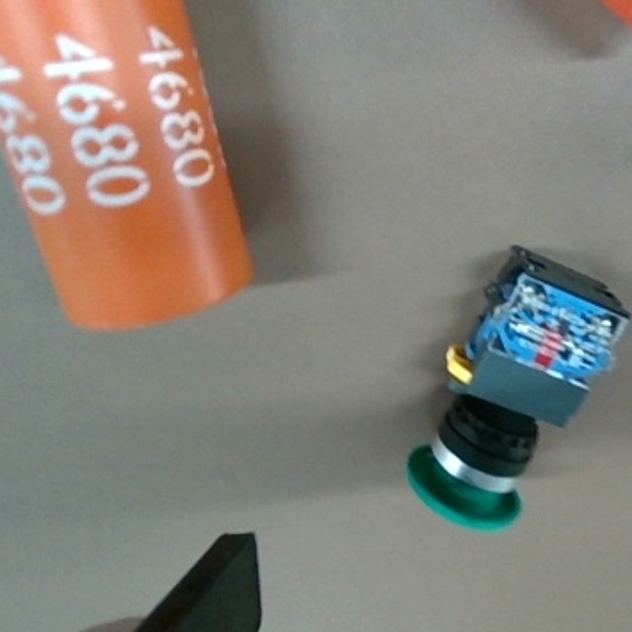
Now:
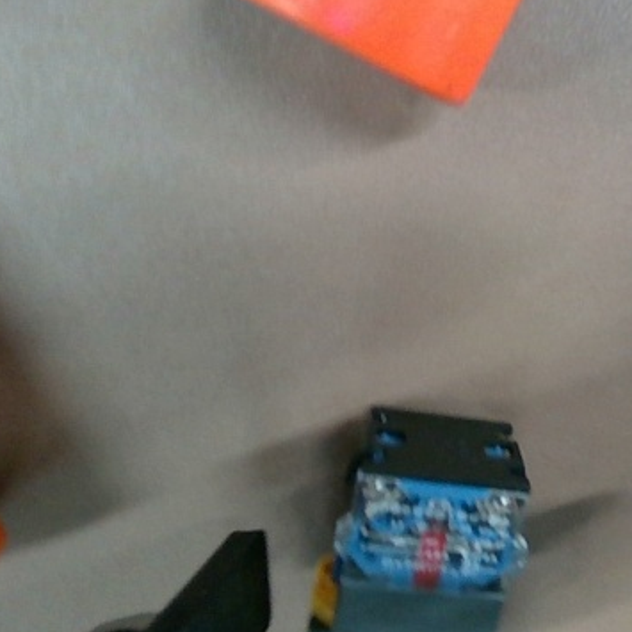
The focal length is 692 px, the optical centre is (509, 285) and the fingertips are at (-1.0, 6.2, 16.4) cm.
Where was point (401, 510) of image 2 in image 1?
[543, 308]
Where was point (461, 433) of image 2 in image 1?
[578, 276]
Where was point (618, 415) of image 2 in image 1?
out of view
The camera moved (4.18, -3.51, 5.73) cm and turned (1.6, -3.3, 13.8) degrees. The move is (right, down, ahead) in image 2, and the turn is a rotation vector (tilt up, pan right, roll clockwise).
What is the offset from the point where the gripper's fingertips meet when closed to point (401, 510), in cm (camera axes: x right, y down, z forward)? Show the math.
Same point in image 1: (543, 308)
Lens distortion: small
With the camera's turn undone = (543, 308) rotated by (-1.6, 3.3, -13.8) degrees = (590, 314)
Disparity in y = 314 - 510 = -196 px
Pixels from centre = 314 - 285 = 29 px
Depth = (focal length · move down - pixels from centre · move ahead) / disparity = (692 · (-3.51) - 29 · 5.73) / (-196) = (-2428.92 - 166.17) / (-196) = -2595.09 / (-196) = 13.2 cm
Right of the camera = (x - centre x) · depth / focal length = (401 - 509) · 13.2 / 692 = -2.1 cm
Down from the camera = (y - centre y) · depth / focal length = (510 - 285) · 13.2 / 692 = 4.3 cm
From the fingertips = (right, down, depth) - fingertips = (-2.1, 4.3, 13.2) - (-1.0, 6.2, 16.4) = (-1.1, -1.9, -3.2) cm
Between the fingers? no
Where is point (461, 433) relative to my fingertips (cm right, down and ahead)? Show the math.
Same point in image 1: (578, 276)
Lens distortion: small
With the camera's turn undone = (578, 276) rotated by (-1.6, 3.3, -13.8) degrees = (616, 274)
Disparity in y = 274 - 433 = -159 px
Pixels from centre = 274 - 285 = -11 px
Depth = (focal length · move down - pixels from centre · move ahead) / disparity = (692 · (-3.51) - (-11) · 5.73) / (-159) = (-2428.92 - (-63.03)) / (-159) = -2365.89 / (-159) = 14.9 cm
Right of the camera = (x - centre x) · depth / focal length = (461 - 509) · 14.9 / 692 = -1.0 cm
Down from the camera = (y - centre y) · depth / focal length = (433 - 285) · 14.9 / 692 = 3.2 cm
From the fingertips = (right, down, depth) - fingertips = (-1.0, 3.2, 14.9) - (-1.0, 6.2, 16.4) = (0.0, -3.0, -1.5) cm
Between the fingers? no
